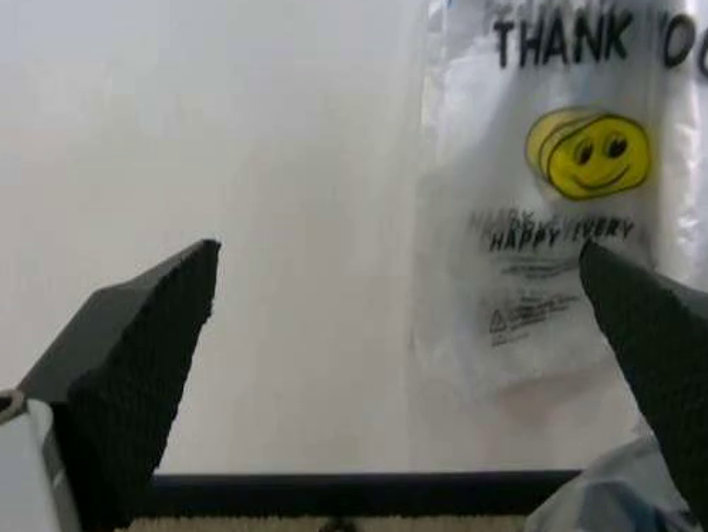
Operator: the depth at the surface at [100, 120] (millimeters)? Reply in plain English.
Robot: It's 435 mm away.
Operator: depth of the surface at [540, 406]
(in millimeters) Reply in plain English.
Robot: 552 mm, roughly.
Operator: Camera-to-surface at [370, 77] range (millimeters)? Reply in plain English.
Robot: Roughly 428 mm.
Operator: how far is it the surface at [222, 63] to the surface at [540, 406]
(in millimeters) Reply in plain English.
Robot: Somewhere around 455 mm.
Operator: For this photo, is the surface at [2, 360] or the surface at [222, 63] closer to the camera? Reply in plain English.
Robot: Should be the surface at [222, 63].
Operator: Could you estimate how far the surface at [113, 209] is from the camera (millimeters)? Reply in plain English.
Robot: Somewhere near 463 mm.
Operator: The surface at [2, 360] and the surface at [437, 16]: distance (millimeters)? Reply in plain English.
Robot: It comes to 536 mm.
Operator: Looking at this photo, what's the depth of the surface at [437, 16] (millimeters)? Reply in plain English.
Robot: The depth is 391 mm.
